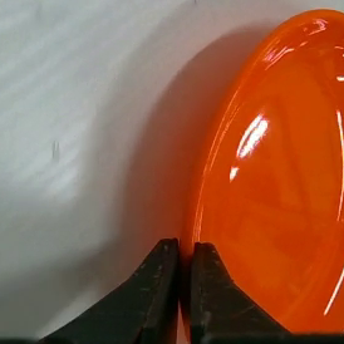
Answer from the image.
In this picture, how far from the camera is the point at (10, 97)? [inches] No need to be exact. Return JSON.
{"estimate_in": 4}
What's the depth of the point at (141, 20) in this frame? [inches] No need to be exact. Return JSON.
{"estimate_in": 5}
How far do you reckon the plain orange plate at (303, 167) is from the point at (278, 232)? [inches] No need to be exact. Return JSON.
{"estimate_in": 1}
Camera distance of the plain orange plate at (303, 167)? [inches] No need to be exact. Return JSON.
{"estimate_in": 8}
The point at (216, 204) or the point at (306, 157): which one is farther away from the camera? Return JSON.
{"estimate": "point at (306, 157)"}
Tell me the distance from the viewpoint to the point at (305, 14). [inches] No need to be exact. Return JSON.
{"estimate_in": 6}
